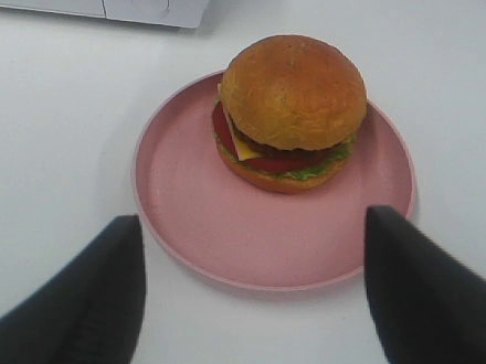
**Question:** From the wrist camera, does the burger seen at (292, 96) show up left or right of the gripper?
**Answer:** right

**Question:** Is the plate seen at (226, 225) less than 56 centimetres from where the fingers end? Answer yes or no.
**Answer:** Yes.

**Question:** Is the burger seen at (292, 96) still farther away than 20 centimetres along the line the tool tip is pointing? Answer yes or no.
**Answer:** Yes.

